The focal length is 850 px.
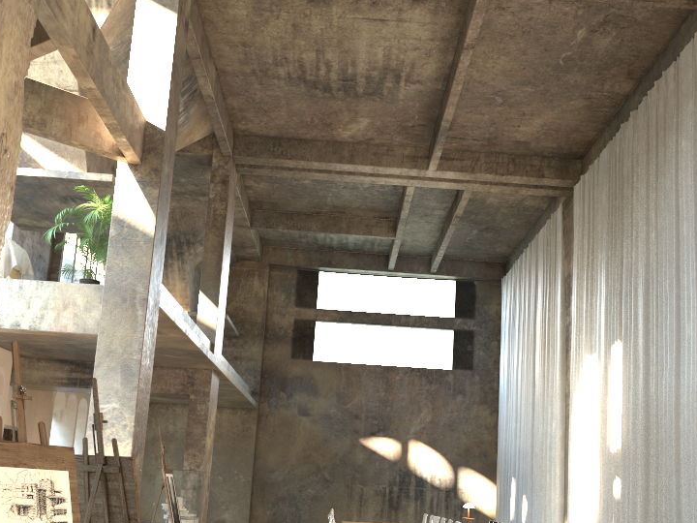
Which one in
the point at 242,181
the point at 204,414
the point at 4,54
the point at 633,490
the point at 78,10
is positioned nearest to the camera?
the point at 4,54

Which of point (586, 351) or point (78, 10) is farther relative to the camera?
point (586, 351)

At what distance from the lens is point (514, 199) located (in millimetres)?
23044

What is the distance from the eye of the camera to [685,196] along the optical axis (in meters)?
13.1

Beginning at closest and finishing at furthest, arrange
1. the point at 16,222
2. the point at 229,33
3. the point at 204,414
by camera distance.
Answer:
the point at 229,33
the point at 16,222
the point at 204,414

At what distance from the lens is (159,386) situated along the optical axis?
18.6 m

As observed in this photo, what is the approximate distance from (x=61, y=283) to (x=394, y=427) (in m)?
17.4

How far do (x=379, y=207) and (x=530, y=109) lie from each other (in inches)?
288

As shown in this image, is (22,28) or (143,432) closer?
(22,28)

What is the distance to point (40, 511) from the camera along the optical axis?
460 cm

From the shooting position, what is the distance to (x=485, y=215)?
80.1 feet

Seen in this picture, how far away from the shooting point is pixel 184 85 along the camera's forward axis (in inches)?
683

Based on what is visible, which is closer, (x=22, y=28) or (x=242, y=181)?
(x=22, y=28)

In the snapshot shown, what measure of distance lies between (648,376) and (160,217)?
27.2 feet

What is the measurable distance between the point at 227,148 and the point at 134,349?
8955 mm

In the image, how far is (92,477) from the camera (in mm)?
6485

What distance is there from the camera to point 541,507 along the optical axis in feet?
66.8

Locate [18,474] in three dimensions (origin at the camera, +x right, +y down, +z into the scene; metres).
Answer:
(-1.78, 1.15, 4.56)

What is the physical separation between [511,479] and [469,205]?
8.01 m

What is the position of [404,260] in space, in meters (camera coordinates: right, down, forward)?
(1.89, -0.03, 28.92)

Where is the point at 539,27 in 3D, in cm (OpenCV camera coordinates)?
(327, -397, 1490)

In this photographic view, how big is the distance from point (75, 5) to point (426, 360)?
4891 centimetres

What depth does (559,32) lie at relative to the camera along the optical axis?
49.2 ft
